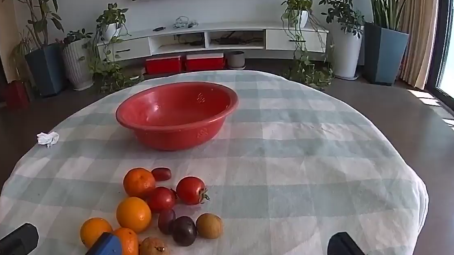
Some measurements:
Input: Working leftmost-first in the camera view, which should be grasped before the other, the white tissue or the small red tomato at pixel 192,192?
Output: the white tissue
Input: Which side of the image is free of the brown fruit at pixel 153,252, left or right?
Output: right
Input: To find the white tissue in the image after spotting the small red tomato at pixel 192,192, should I look right or left?
Output: left
Input: Pulled directly away from the camera, would the small red tomato at pixel 192,192 lead the way ahead of the white tissue?
Output: no
Input: Rejecting the object shown lower in the frame, which of the white tissue or the brown fruit at pixel 153,252 would be chosen?
Output: the white tissue
Input: If the image were flipped top to bottom before planning, on which side, left or right, would the brown fruit at pixel 153,252 appear?
Output: left
